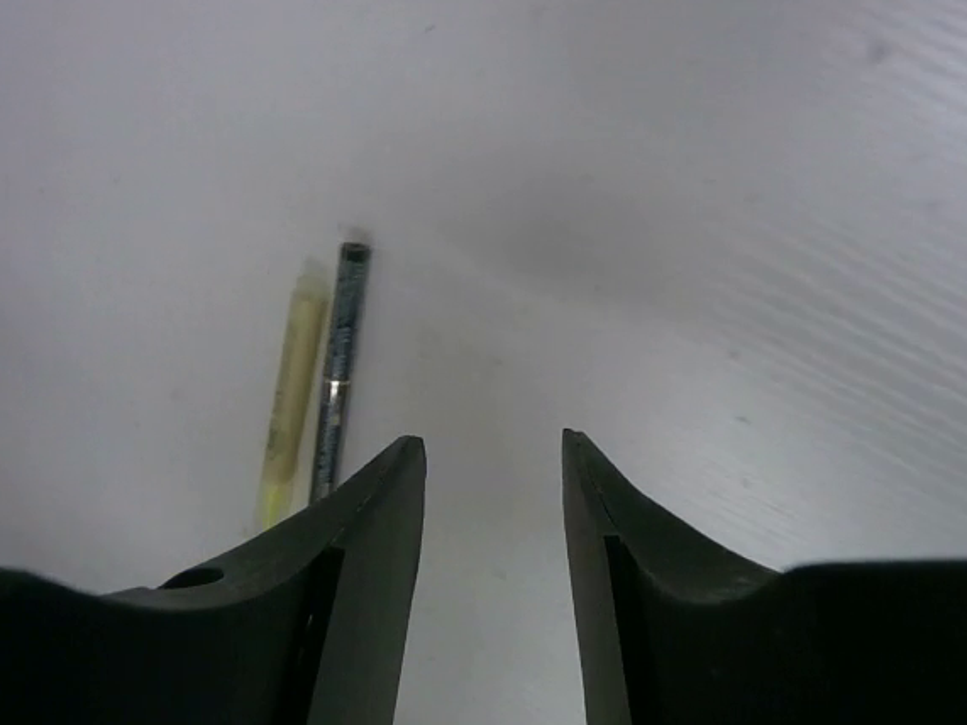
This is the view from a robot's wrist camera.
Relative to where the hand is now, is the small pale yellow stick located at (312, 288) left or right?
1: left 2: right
1: left
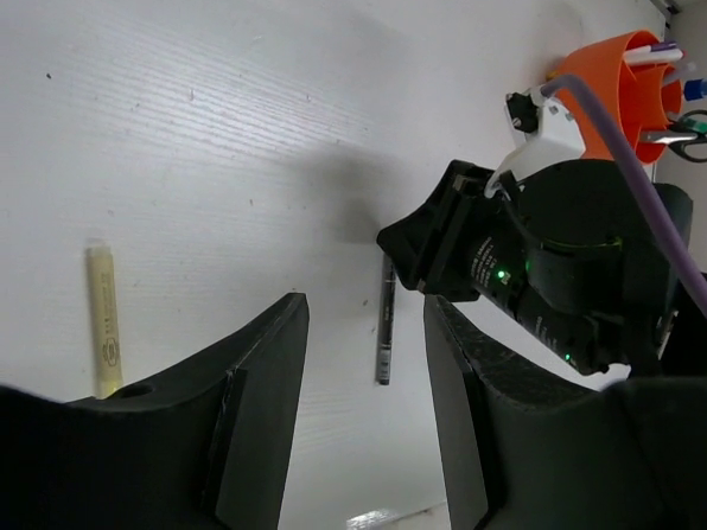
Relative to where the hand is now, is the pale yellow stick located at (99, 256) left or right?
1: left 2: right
1: left
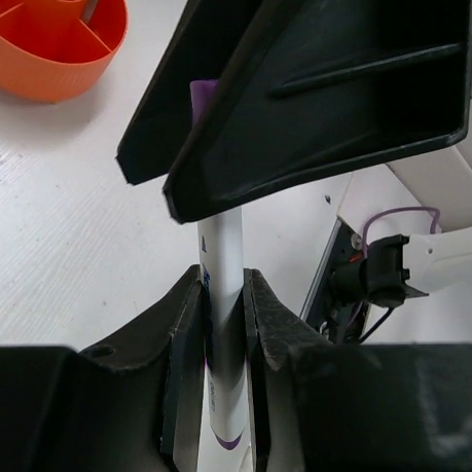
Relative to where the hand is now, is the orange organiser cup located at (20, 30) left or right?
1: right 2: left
2: left
